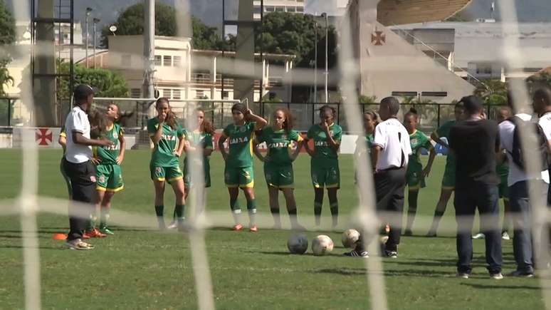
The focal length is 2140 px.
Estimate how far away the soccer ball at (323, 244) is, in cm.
1898.4
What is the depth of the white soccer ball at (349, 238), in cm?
1993.7
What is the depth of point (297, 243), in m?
19.125
